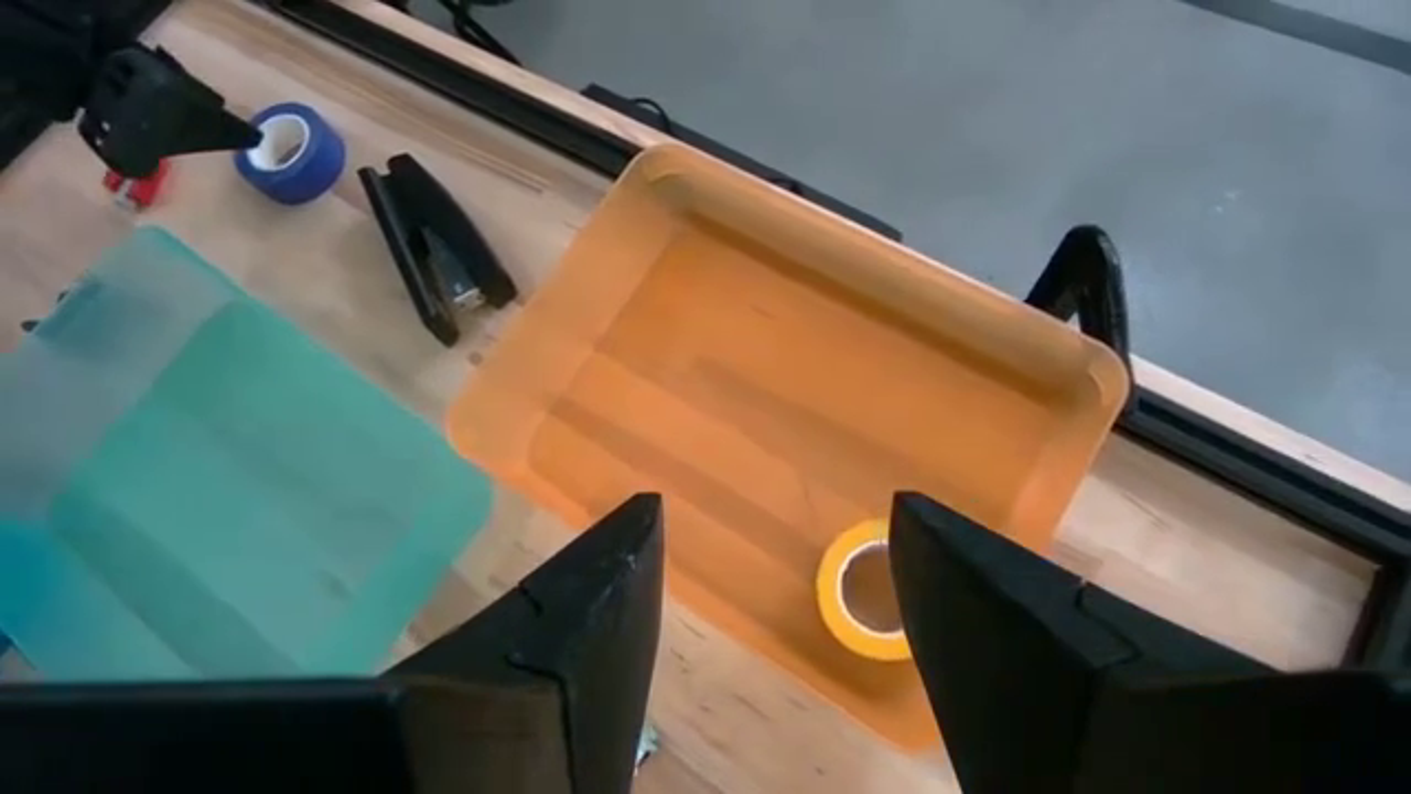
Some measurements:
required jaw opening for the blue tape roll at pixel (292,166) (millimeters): 64
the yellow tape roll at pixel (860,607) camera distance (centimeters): 34.1
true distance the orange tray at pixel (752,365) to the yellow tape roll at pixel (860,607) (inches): 5.4
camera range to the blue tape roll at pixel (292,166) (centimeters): 44.9
